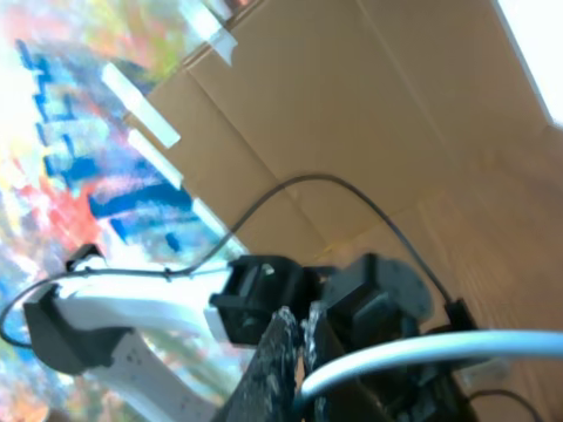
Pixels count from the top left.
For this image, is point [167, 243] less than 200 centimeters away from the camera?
Yes.
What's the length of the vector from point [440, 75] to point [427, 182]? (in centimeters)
Around 25.9 centimeters.
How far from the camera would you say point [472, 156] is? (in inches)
Around 35.9 inches.
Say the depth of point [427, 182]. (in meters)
Around 0.955 meters.
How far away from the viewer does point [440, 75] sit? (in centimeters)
Around 83.7 centimeters.
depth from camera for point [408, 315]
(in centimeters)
Around 29.8 centimeters.
